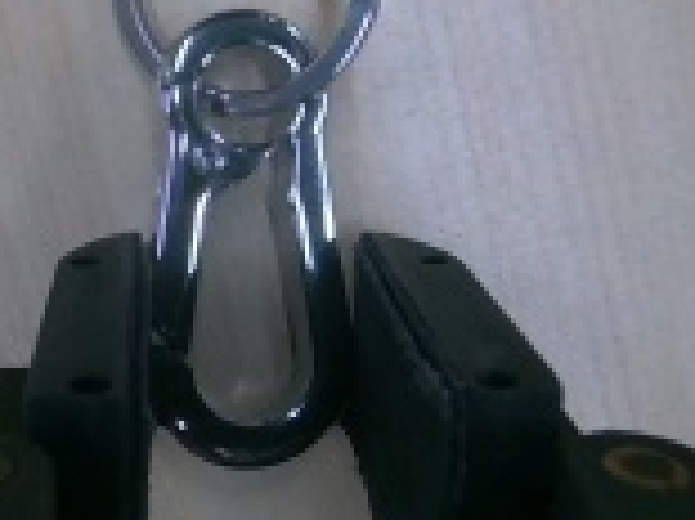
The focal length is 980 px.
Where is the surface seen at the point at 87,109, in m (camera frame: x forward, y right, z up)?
(0.107, -0.029, 0.017)

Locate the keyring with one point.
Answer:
[239,235]

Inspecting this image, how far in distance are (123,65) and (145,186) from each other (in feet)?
0.046

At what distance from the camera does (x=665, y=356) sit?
11.8 cm

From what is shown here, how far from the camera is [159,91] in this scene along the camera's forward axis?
0.352ft

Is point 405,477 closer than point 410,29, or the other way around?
point 405,477

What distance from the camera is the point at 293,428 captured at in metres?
0.096

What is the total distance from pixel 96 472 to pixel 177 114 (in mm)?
46

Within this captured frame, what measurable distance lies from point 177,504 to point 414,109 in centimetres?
5.3

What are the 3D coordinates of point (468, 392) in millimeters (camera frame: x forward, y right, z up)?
(74, 8, -10)

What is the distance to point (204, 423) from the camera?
9.6cm

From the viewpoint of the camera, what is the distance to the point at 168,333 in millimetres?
90

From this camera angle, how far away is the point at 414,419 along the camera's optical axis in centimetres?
8.0

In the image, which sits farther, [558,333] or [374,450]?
[558,333]

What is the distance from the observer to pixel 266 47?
0.108 m

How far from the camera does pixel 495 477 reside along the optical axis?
7.6cm
